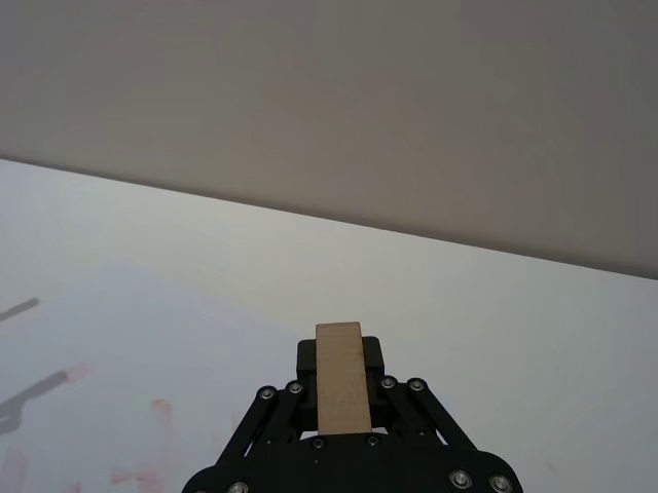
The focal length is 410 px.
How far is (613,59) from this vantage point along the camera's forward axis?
23.0cm

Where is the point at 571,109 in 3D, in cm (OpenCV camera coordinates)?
(15.4, -8.7, 25.3)

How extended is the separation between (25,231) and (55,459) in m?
0.261

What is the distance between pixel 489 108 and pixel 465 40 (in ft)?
0.153

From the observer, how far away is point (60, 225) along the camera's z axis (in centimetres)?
40.0

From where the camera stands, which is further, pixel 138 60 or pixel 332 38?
pixel 138 60

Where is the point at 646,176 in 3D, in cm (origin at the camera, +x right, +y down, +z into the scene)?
(20.7, -4.6, 25.9)

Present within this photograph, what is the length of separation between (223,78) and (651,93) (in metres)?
0.298

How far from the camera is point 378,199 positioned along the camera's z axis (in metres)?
0.349

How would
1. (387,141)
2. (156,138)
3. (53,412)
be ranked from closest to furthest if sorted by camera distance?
(53,412), (387,141), (156,138)

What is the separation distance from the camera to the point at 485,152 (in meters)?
0.289

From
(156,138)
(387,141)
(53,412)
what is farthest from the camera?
(156,138)

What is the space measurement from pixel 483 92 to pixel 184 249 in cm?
26.7

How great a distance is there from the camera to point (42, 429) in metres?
0.242

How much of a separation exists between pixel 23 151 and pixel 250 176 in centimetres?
33.7

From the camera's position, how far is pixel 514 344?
0.871 feet

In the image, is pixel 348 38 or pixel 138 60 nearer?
pixel 348 38

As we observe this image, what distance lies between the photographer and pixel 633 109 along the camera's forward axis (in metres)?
0.240

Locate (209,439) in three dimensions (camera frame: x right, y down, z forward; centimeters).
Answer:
(-6.7, 11.0, 22.9)

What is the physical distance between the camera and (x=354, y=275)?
317 millimetres

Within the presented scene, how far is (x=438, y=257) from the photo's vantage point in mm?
328

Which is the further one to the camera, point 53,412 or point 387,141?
point 387,141

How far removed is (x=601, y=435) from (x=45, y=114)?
579 millimetres
